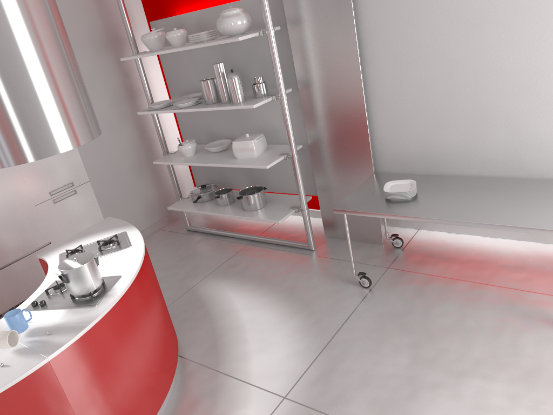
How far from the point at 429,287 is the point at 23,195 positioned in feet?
11.8

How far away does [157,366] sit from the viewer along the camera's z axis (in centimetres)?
284

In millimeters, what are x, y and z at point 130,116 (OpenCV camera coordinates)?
(-1584, -981, 5192)

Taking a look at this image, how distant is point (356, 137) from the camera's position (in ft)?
12.9

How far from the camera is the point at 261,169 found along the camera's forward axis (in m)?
4.80

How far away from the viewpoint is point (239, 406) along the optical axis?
112 inches

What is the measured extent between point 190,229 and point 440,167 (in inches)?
111

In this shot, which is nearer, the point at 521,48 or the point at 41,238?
the point at 521,48

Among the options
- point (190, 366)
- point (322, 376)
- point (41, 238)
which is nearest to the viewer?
point (322, 376)

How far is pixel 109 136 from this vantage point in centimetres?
501

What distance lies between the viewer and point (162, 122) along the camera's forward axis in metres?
5.55

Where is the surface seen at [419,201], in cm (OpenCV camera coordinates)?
(99, -4, 332)

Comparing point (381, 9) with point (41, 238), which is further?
point (41, 238)

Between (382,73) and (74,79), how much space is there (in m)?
2.22

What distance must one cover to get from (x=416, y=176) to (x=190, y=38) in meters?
2.19

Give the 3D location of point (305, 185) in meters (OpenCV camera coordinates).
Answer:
(0.28, -0.21, 4.55)

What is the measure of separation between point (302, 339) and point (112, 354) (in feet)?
4.33

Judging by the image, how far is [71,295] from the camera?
2.59m

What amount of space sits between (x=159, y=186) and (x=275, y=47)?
2.52 metres

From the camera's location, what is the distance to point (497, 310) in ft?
10.4

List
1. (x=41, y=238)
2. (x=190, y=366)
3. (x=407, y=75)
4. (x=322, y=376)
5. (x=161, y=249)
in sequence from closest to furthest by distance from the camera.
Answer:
(x=322, y=376) → (x=190, y=366) → (x=407, y=75) → (x=41, y=238) → (x=161, y=249)

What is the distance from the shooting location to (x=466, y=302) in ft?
10.8

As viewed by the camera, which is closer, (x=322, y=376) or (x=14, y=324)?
(x=14, y=324)
